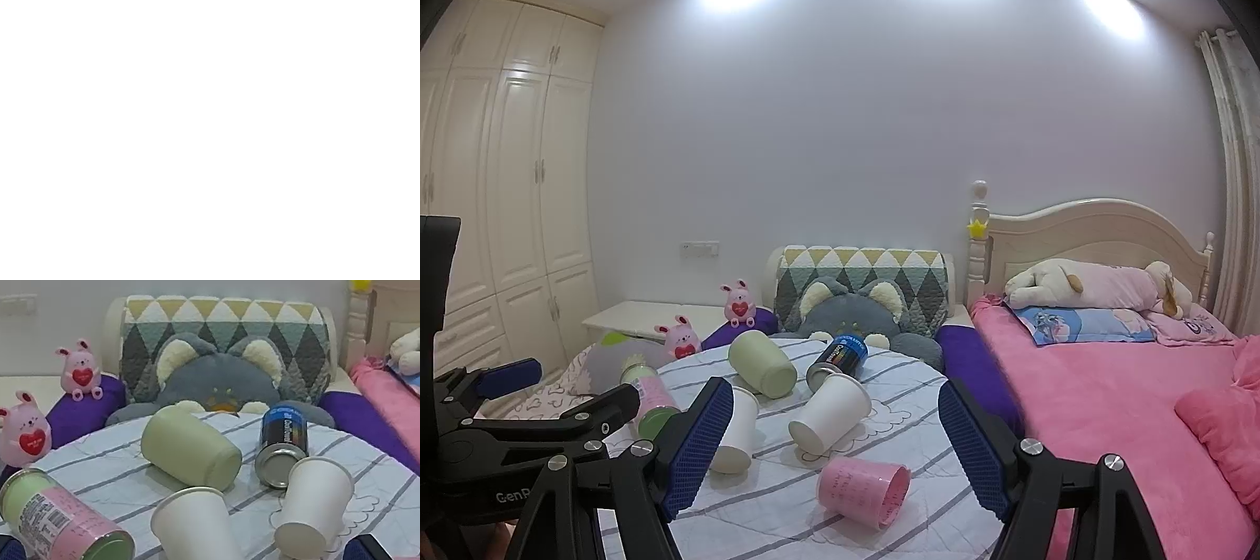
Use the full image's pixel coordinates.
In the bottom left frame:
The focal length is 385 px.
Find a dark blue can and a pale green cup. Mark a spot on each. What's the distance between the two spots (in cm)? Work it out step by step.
Dark blue can: pixel (281, 442), depth ≈ 42.4 cm
Pale green cup: pixel (190, 453), depth ≈ 42.4 cm
Difference across the image ≈ 10.3 cm
Depth difference = 42.4 - 42.4 = 0.0 cm
Straight-line distance = √(difference across the image² + depth difference²) = √(10.3² + 0.0²) = 10.3 cm
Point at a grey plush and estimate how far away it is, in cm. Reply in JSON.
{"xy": [215, 385], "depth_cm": 103.8}
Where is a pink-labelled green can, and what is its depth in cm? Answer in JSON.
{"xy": [65, 534], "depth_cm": 28.7}
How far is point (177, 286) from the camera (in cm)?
126.8
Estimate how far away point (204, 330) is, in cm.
115.5
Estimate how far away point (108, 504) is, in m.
0.414
